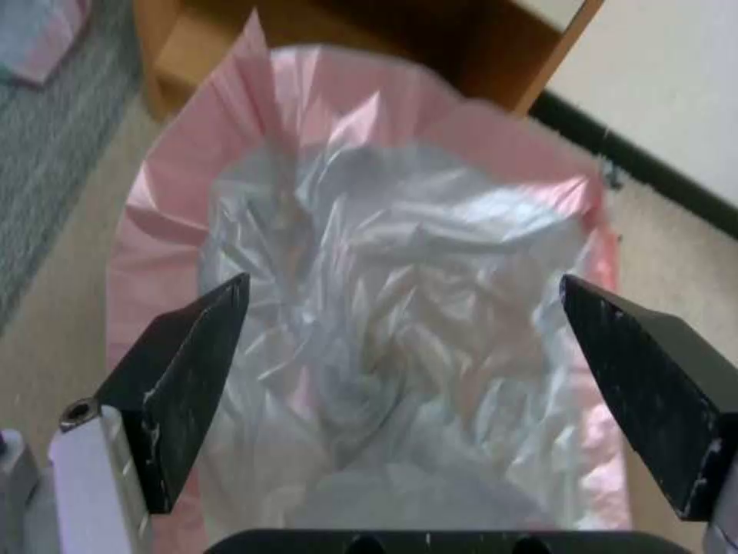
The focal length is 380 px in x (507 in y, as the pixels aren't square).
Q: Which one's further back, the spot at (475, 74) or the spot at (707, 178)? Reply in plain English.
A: The spot at (707, 178), I'd say.
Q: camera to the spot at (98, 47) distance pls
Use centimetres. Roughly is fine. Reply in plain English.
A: 49 cm or so.
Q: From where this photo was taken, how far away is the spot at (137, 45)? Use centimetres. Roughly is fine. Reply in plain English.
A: Around 51 cm.
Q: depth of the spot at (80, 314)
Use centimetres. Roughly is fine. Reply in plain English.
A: 38 cm from the camera.
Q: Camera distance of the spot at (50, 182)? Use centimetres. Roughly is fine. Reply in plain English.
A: Somewhere near 42 cm.
